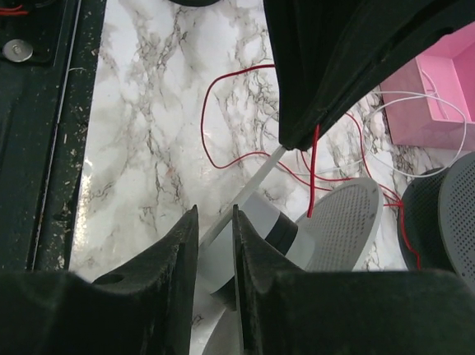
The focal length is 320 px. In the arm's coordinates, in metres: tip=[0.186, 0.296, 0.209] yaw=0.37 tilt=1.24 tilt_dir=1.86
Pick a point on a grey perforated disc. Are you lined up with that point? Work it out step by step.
Grey perforated disc: at (465, 190)
Spot straight below the gripper: (178, 261)
Error right in the image ≈ 0.303 m
Error up in the image ≈ 0.071 m
Image right, in the arm's axes = (cos(yaw), sin(yaw)) = (cos(0.37), sin(0.37)) = (0.932, 0.362)
Image up, in the arm's axes = (-sin(yaw), cos(yaw)) = (-0.362, 0.932)
Move = error right · image right + error up · image up = 0.303 · (0.932, 0.362) + 0.071 · (-0.362, 0.932) = (0.257, 0.176) m
Goal = tip + move = (0.186, 0.296) + (0.257, 0.176) = (0.443, 0.472) m
Distance to move = √(0.257² + 0.176²) = 0.311 m
Lined up (within 0.02 m)? 0.311 ≥ 0.02, so no
